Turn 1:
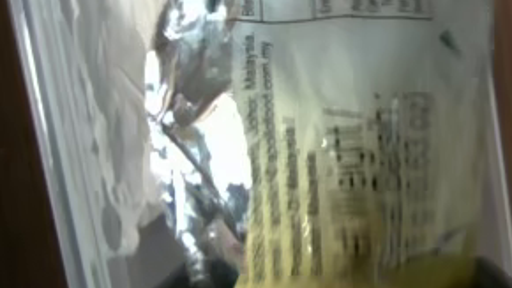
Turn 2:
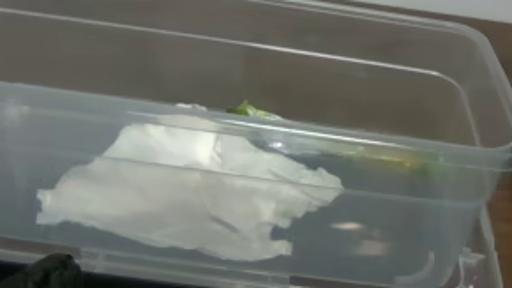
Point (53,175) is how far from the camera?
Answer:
~28 cm
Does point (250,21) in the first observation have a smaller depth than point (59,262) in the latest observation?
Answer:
yes
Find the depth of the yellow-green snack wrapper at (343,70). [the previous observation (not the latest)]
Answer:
~7 cm
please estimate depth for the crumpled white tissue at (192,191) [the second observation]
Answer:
~27 cm
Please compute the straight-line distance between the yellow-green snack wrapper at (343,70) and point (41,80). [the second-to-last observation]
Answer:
~20 cm
